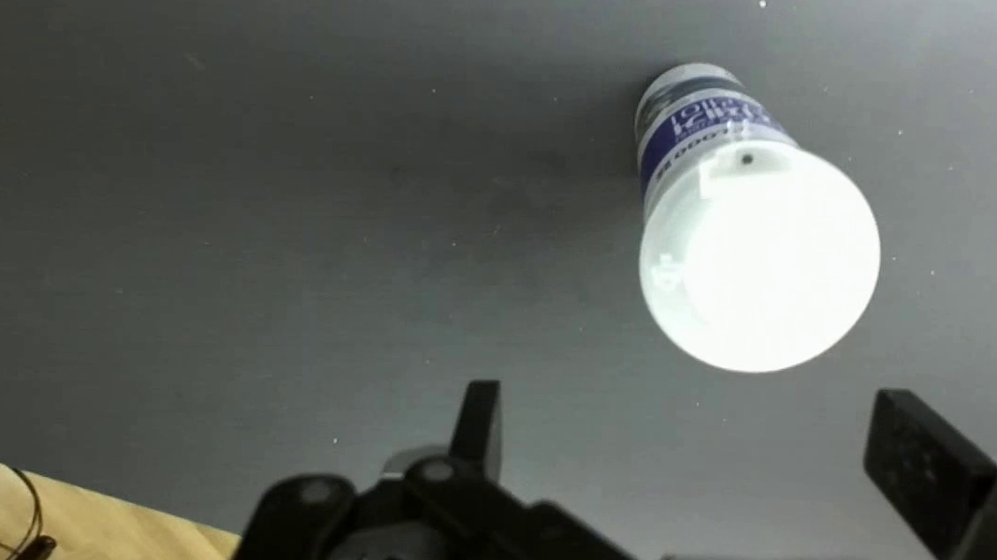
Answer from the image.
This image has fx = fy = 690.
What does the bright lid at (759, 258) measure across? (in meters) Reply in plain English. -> In reality, the bright lid at (759, 258) is 0.060 meters wide.
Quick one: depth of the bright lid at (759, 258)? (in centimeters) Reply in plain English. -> The range from the camera to the bright lid at (759, 258) is 17.4 centimeters.
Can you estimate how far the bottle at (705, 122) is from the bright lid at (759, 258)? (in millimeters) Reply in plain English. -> As the crow flies, the bright lid at (759, 258) to the bottle at (705, 122) is 84 millimeters.
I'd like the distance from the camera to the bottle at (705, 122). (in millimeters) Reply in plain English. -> The range from the camera to the bottle at (705, 122) is 239 millimeters.
